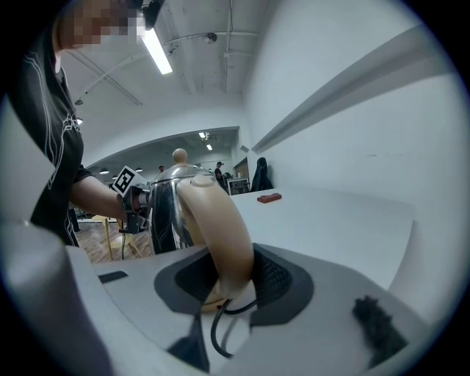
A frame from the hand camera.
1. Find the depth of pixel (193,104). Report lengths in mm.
The camera is 2542 mm from pixel (193,104).
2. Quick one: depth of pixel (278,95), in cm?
I'd say 106.7 cm.
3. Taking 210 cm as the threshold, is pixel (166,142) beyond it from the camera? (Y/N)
Y
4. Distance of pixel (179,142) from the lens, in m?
That's 4.524 m.
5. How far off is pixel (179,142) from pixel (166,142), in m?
Around 0.642 m, point to point.
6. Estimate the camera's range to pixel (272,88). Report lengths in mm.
Roughly 1146 mm.
